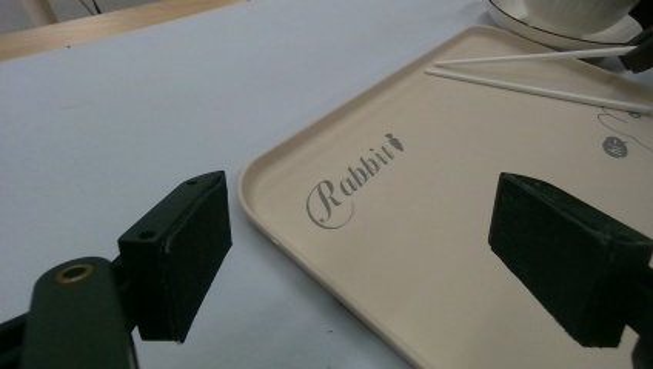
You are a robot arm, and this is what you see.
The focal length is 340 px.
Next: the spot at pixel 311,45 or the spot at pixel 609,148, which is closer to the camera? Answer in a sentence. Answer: Of the spot at pixel 609,148 and the spot at pixel 311,45, the one nearer the lens is the spot at pixel 609,148.
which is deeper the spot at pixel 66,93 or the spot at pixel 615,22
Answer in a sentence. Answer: Ranking the spot at pixel 66,93 and the spot at pixel 615,22 by depth, the farther comes out as the spot at pixel 615,22.
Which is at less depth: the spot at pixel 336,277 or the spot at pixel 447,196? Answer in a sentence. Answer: The nearer to the camera, of the spot at pixel 336,277 and the spot at pixel 447,196, is the spot at pixel 336,277.
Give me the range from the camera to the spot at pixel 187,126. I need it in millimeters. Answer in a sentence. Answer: Along the camera's viewing axis, the spot at pixel 187,126 is 247 mm out.
